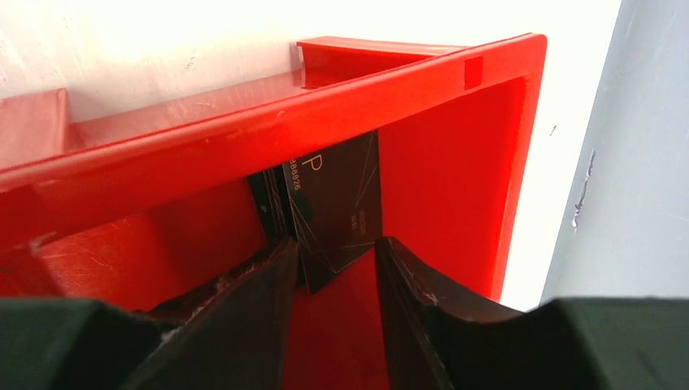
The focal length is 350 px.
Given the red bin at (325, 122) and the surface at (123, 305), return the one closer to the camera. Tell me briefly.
The surface at (123, 305) is nearer.
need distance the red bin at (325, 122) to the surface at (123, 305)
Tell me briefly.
Straight line: 43 mm.
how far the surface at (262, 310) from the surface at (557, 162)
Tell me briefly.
approx 337 mm
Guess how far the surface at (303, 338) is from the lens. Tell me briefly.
I'd say 147 mm.
